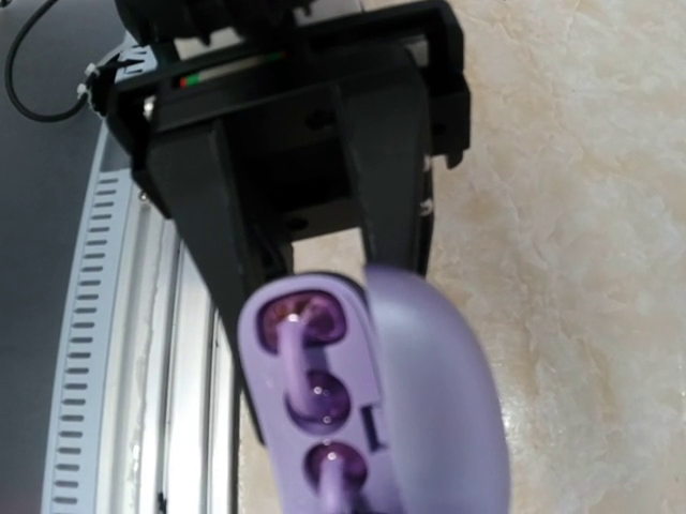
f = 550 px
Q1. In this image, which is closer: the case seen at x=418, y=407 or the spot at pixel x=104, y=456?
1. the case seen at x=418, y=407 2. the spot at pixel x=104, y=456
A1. 1.

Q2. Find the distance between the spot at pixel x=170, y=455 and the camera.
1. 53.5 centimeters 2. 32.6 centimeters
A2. 2.

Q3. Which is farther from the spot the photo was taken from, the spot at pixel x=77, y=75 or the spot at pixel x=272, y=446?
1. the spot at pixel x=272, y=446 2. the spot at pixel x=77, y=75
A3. 2.

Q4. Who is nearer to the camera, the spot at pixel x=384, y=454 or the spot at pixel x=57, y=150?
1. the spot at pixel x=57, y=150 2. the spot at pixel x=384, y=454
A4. 2.

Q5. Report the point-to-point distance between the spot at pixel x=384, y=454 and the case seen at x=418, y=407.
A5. 2.3 centimeters

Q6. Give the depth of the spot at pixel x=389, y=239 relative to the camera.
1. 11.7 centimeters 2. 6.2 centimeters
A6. 1.

